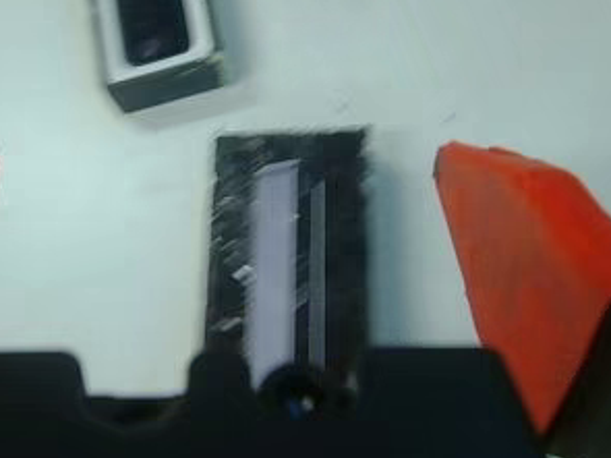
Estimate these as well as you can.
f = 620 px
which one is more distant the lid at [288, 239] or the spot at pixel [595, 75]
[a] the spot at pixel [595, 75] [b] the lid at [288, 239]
a
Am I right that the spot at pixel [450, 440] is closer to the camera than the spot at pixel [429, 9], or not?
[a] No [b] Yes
b
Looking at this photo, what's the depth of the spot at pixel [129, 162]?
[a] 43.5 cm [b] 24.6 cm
b
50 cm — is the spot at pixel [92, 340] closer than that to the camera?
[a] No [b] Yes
b
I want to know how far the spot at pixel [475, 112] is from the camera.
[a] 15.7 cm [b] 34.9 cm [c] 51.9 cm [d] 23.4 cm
d
